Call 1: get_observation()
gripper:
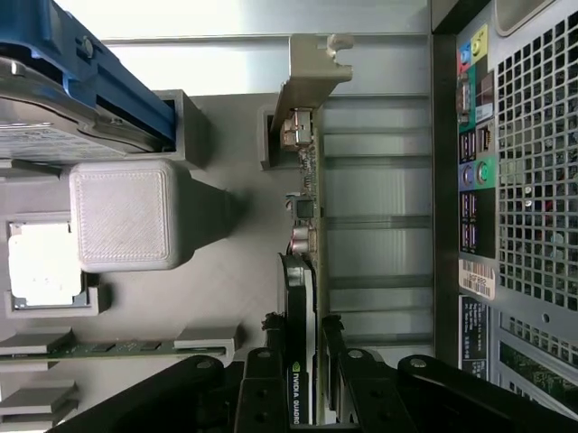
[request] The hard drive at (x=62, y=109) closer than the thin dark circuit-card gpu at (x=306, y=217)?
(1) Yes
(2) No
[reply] 1
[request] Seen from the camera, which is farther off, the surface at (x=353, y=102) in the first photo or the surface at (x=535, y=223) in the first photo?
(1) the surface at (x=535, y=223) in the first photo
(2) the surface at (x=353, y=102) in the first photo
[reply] 2
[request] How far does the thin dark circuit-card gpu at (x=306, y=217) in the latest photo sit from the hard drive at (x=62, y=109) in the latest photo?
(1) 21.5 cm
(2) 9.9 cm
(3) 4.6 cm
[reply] 2
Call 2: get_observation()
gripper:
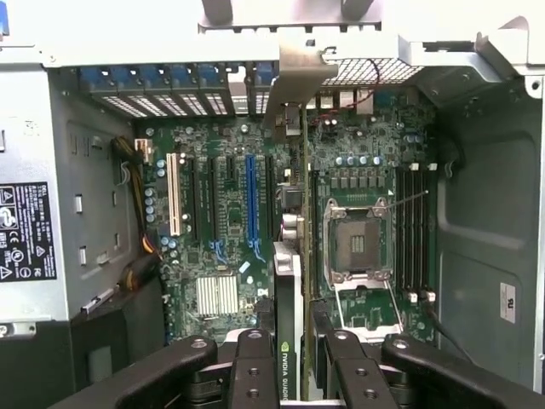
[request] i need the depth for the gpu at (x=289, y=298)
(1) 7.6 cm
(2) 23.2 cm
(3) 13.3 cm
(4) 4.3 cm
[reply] 3
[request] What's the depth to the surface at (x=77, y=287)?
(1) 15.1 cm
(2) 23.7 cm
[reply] 2
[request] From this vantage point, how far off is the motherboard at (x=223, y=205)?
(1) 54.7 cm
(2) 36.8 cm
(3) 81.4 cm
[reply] 2
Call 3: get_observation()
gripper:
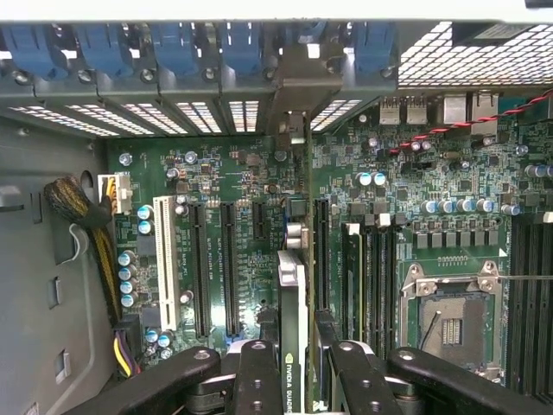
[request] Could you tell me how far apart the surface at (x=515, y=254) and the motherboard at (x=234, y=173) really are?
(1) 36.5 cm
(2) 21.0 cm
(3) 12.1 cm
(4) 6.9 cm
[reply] 2
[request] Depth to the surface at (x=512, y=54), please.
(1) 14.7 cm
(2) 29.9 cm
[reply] 1
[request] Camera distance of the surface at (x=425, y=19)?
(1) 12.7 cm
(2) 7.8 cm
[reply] 2
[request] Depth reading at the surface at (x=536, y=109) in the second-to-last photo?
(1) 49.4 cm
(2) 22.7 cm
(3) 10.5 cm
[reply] 2
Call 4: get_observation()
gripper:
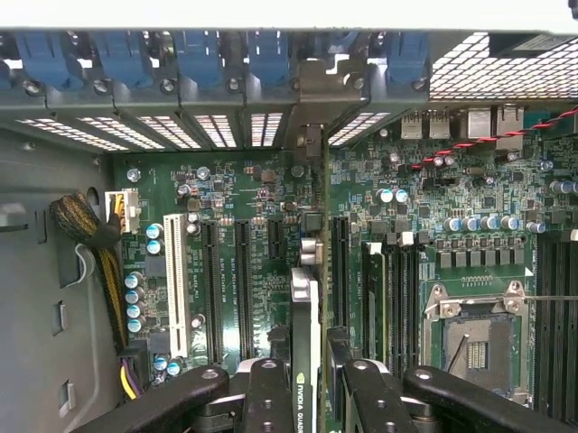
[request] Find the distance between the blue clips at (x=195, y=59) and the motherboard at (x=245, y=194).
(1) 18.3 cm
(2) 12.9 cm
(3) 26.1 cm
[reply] 2
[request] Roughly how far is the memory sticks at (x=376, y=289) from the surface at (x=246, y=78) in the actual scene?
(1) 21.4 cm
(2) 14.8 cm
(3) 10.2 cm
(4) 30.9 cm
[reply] 2
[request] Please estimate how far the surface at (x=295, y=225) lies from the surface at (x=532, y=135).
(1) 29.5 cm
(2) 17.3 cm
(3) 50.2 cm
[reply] 2
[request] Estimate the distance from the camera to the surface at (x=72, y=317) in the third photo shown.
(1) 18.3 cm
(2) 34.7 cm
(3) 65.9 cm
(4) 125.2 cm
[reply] 1
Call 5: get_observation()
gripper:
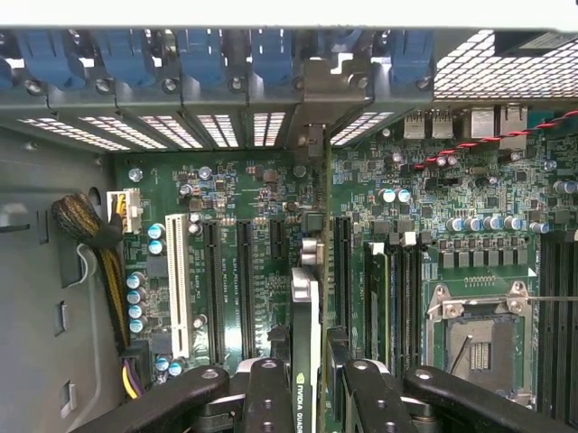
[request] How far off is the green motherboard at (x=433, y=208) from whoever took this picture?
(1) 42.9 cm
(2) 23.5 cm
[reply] 2
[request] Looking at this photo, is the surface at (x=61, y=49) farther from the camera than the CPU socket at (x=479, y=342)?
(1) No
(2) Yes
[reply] 1
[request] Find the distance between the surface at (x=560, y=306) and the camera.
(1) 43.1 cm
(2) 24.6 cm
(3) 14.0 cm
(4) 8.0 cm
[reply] 2
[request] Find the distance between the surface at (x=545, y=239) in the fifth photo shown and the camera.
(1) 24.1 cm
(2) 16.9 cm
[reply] 1
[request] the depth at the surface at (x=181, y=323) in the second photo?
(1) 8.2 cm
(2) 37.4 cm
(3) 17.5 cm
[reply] 2
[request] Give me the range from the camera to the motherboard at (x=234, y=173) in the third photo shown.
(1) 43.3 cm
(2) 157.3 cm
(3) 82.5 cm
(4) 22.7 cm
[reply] 4
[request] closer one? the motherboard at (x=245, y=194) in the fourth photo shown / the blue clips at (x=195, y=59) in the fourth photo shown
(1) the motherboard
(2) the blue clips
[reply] 2
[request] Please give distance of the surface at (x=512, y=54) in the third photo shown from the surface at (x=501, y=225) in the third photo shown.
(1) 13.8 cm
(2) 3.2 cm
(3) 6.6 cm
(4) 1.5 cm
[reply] 1
